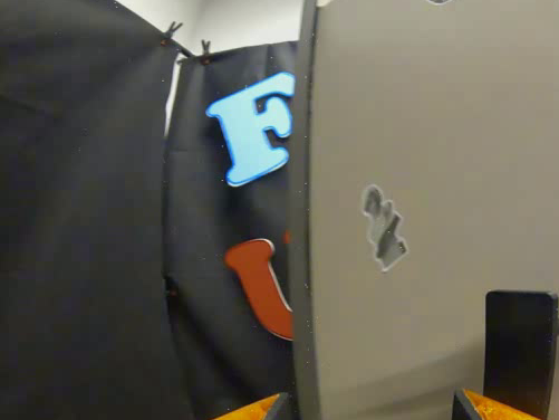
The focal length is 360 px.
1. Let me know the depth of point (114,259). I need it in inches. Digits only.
28.1
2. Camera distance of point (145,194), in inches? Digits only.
32.2
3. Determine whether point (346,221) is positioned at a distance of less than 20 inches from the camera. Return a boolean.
true
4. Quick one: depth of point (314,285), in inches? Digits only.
11.3
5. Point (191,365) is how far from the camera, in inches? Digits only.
34.3
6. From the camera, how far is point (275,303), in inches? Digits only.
34.4
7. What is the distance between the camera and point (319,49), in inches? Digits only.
12.7
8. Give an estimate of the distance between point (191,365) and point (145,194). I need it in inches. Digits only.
19.9
